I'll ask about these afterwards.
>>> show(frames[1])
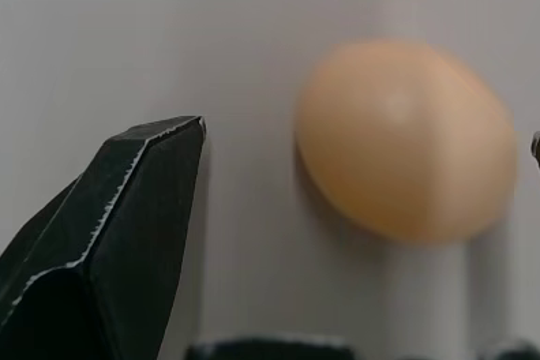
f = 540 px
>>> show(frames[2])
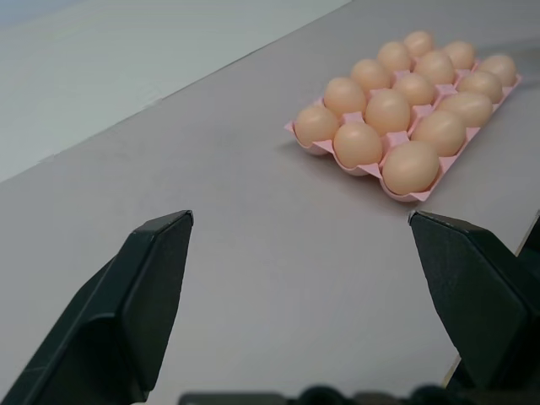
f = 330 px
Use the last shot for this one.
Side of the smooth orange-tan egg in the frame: right.
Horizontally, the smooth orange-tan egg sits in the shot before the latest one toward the right.
